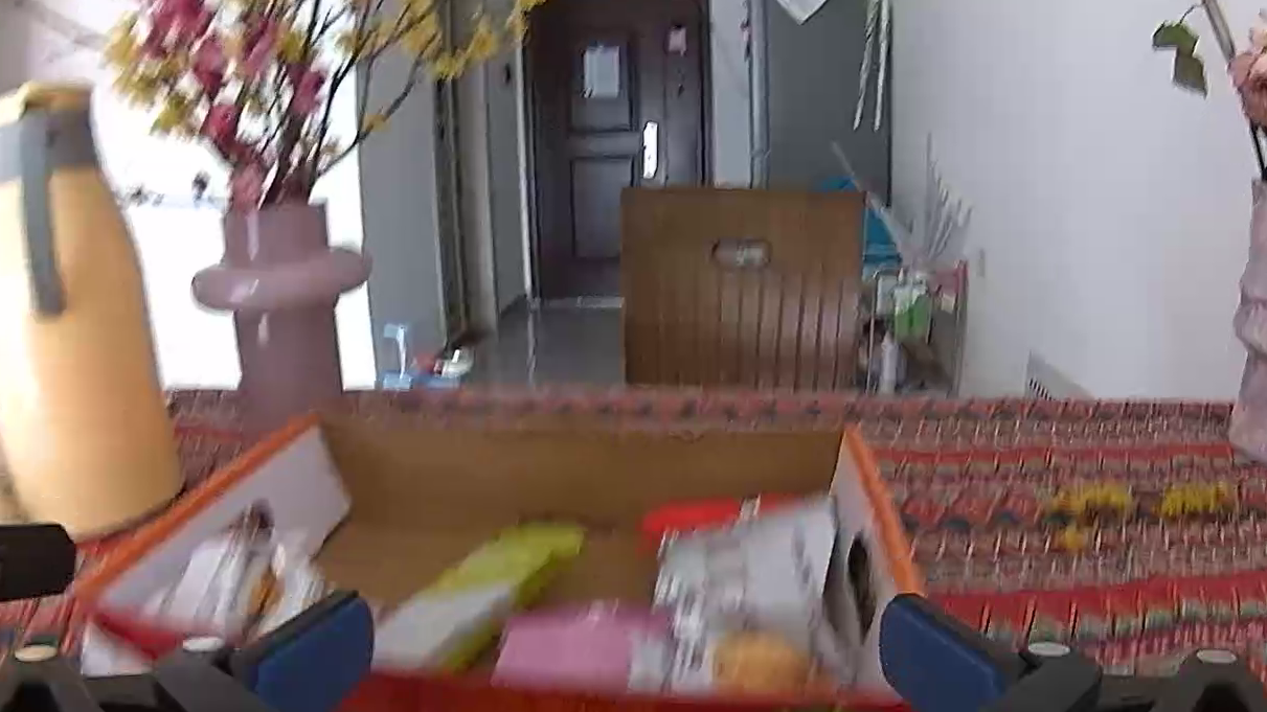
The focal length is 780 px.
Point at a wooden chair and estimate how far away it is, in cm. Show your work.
Position in the image: (743, 290)
Endpoints: (621, 285), (864, 290)
Span in pixels = √((864 − 621)² + (290 − 285)²) = 243 px
True span ≈ 39.1 cm
Distance = focal length × true span ÷ span in pixels = 780 × 39.1 ÷ 243 = 125.5 cm
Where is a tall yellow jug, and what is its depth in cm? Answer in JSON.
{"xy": [67, 331], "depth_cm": 40.6}
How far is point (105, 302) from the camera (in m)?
0.428
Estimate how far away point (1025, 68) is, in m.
1.406
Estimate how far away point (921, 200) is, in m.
2.423
